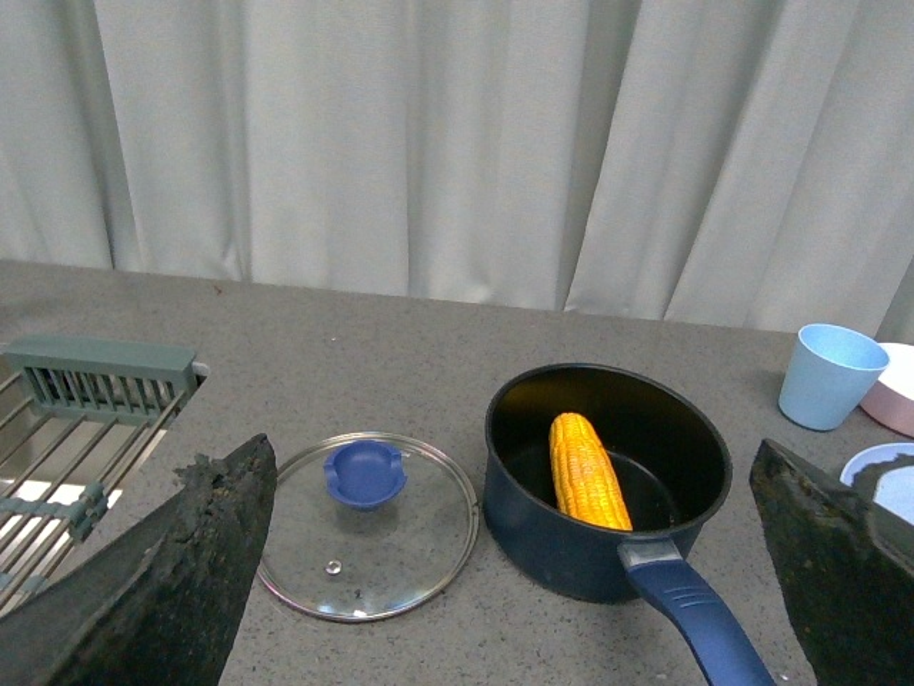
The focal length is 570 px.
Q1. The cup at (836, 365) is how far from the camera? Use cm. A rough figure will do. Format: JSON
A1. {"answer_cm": 51}

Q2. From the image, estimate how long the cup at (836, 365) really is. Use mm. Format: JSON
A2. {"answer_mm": 104}

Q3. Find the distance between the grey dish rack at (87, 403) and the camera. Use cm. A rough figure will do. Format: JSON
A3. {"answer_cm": 62}

